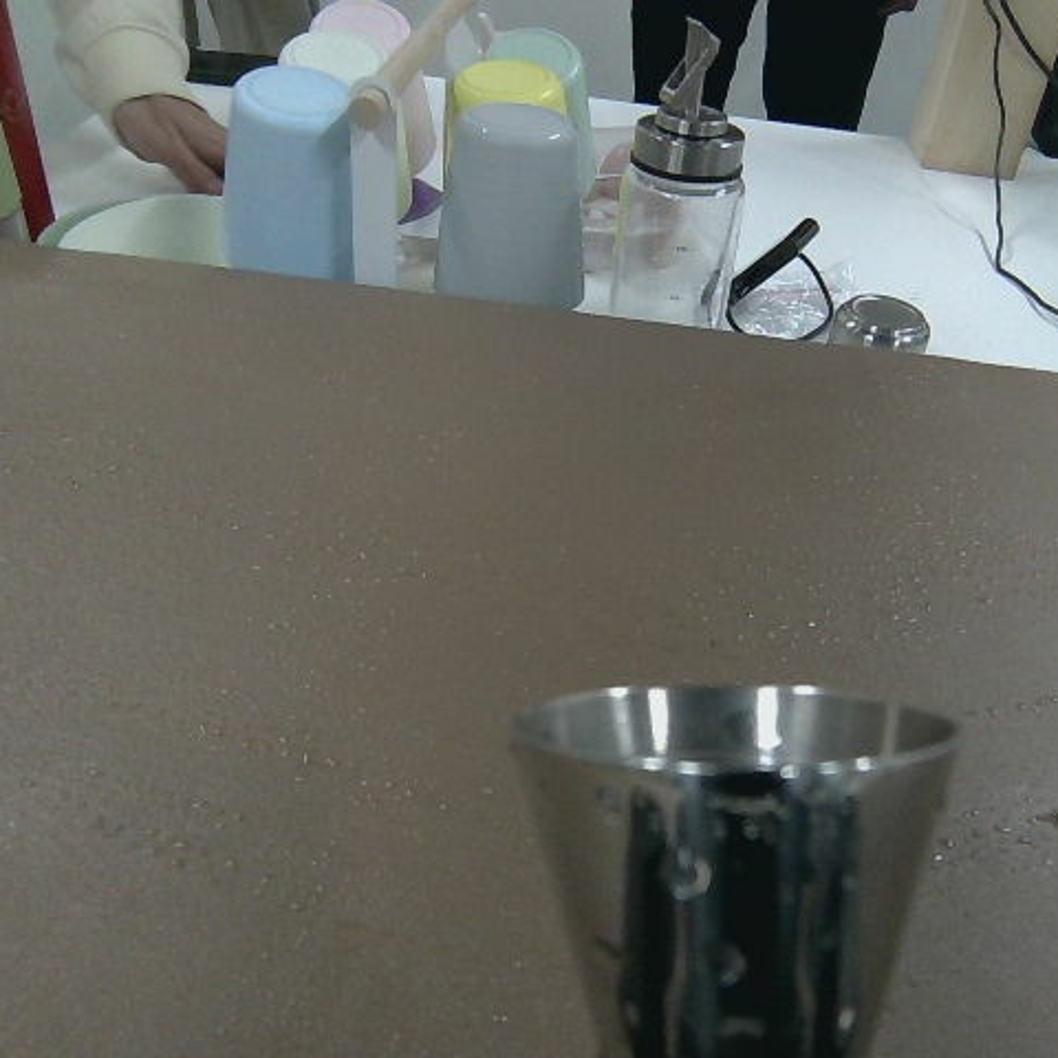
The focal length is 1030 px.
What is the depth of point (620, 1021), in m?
0.19
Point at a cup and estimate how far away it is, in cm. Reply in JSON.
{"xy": [510, 221], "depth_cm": 46.0}
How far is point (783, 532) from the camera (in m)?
0.34
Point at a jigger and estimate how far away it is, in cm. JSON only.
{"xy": [735, 909], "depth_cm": 18.5}
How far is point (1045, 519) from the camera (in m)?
0.36
